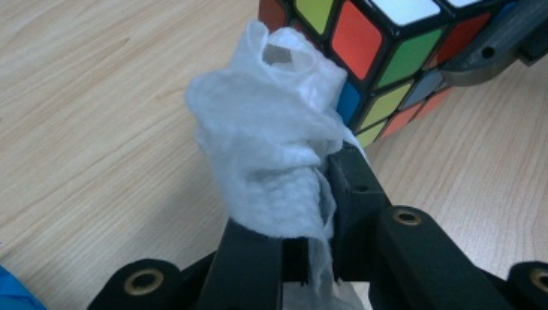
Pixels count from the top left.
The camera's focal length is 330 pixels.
the bunched white wet wipe @ <270, 144> camera range ... 7.7 centimetres
farther object (the spot at <274, 86> | the spot at <413, 186>) ... the spot at <413, 186>
the spot at <62, 102>/the spot at <488, 241> farther from lens ... the spot at <62, 102>
depth reading for the spot at <385, 42> ... 7.1 centimetres
the bunched white wet wipe @ <270, 144> to the spot at <201, 202> dist ... 10.2 centimetres
lens-to-spot at <201, 202> distance ... 16.8 centimetres
